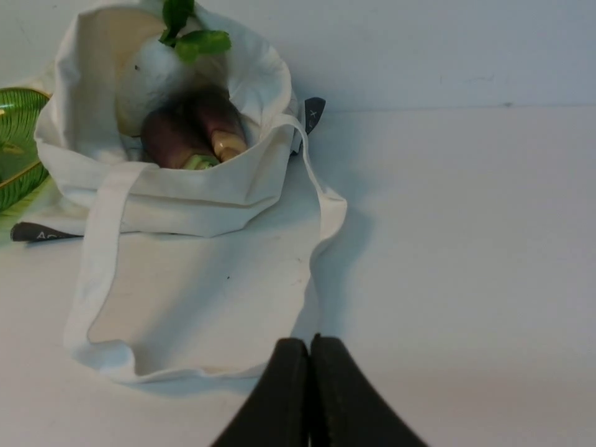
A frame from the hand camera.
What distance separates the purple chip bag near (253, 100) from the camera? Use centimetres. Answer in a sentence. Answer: This photo doesn't show any purple chip bag.
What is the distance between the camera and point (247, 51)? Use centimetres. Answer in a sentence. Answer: Point (247, 51) sits about 46.5 cm away.
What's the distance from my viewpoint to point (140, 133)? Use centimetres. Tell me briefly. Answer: About 49.7 cm from the camera.
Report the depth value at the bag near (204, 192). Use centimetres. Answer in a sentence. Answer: The camera is 37.3 cm from the bag near (204, 192).
